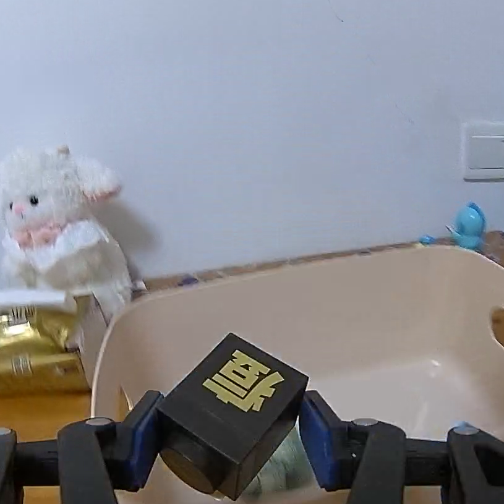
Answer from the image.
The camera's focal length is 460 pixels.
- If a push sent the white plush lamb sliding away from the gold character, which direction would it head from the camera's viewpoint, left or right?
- Left.
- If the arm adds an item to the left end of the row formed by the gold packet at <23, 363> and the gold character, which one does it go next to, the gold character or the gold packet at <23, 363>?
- The gold packet.
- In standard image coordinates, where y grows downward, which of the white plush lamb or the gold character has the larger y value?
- The gold character.
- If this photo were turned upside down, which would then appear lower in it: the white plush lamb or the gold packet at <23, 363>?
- The white plush lamb.
